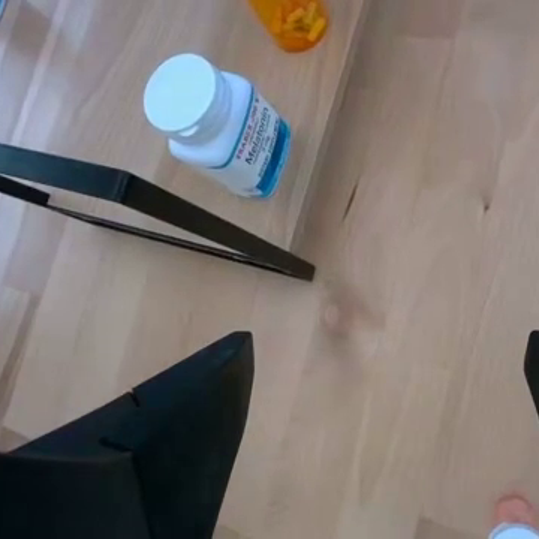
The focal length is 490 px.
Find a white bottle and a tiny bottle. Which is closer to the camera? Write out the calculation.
White bottle: pixel (226, 132), depth ≈ 23.8 cm
Tiny bottle: pixel (297, 32), depth ≈ 29.3 cm
Comparison: 23.8 < 29.3
Closer: white bottle
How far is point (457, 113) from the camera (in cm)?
31.8
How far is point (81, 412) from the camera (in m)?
0.36
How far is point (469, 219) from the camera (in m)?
0.30
